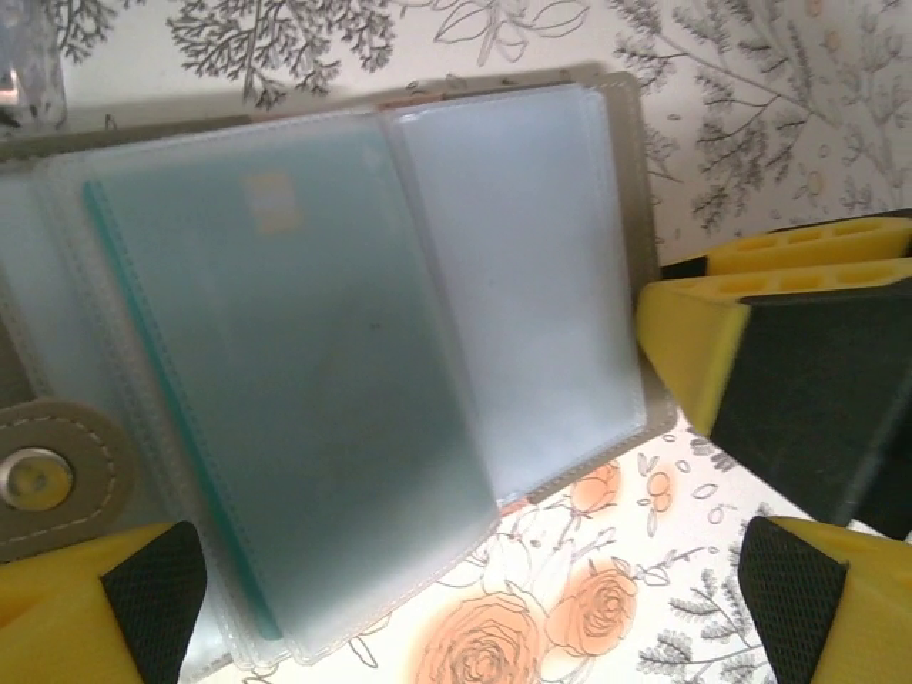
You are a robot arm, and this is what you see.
Q: Which vertical edge of the frame is the closest one to the teal credit card at (285,372), right or left?
A: right B: left
A: B
Q: If a spotlight crossed the photo starting at the left edge, would it light the teal credit card at (285,372) after or before lighting the centre?
A: before B: after
A: A
